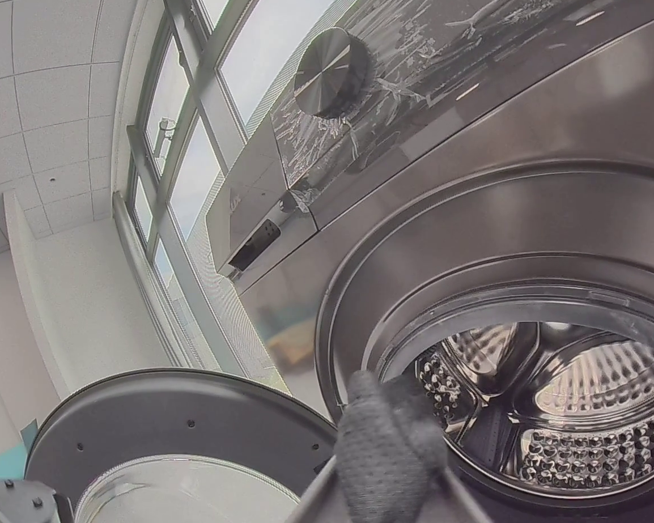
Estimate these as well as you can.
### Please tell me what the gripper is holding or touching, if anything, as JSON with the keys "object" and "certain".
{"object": "possibly the dark grey textured item at the bottom centre", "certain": false}

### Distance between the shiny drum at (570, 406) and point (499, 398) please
Approximately 5.7 in.

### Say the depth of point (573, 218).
It's 4.5 in away.

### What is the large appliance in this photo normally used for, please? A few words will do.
Washing clothes

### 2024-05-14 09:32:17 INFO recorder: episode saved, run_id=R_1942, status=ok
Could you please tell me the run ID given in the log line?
The run ID is R_1942.

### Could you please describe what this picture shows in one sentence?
A front-loading washing machine with its round door open stands near large windows, with a dark grey textured object in front of its shiny metal drum.

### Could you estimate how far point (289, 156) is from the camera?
Roughly 9.2 in from the viewpoint.

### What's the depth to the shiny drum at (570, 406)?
I'd say 13.8 in.

